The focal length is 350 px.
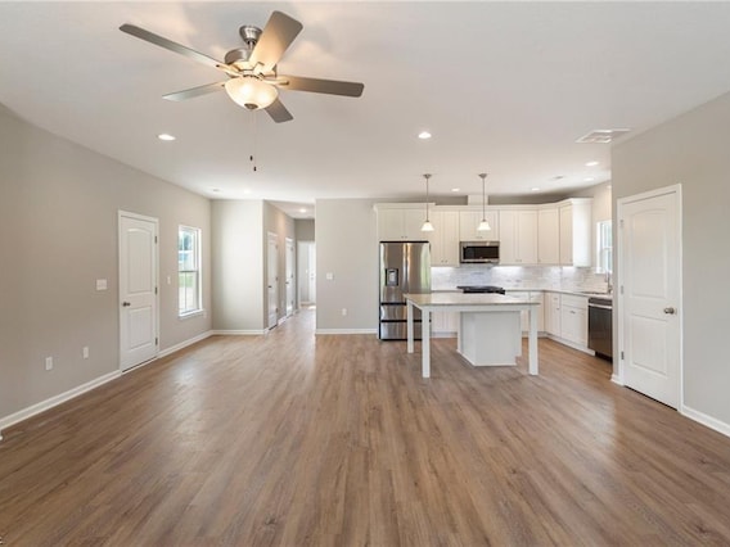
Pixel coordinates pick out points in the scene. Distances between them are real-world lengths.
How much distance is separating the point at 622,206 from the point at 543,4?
2886 mm

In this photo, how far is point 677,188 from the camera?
10.4ft

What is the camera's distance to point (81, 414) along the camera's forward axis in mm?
3297

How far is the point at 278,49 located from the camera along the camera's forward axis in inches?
69.5

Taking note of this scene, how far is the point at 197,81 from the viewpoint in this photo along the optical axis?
2590 mm

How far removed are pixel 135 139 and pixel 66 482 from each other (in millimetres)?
3131

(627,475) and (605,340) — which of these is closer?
(627,475)

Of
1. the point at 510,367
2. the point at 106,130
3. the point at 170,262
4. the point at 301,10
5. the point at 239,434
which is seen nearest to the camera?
the point at 301,10

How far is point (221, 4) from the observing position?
181 cm

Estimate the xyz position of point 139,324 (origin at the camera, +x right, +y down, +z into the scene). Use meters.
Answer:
(-3.08, 0.69, 4.84)

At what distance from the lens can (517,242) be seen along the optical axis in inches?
261

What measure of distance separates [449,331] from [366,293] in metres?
1.75

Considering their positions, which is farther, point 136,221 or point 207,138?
point 136,221

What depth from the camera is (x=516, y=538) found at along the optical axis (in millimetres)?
1729

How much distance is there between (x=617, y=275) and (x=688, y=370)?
1172 mm

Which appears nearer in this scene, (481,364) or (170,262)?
(481,364)

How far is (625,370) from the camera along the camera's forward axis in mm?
3851

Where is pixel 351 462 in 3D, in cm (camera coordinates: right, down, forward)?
(-9, 130, 242)

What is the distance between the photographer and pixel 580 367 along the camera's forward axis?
460 cm

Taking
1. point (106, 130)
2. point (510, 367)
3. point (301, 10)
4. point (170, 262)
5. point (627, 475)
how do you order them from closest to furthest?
point (301, 10) → point (627, 475) → point (106, 130) → point (510, 367) → point (170, 262)

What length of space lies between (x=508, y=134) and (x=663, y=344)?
8.31ft

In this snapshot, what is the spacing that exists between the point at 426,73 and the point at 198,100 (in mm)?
1825

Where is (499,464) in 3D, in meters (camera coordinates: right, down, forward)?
(0.91, 1.29, 2.38)
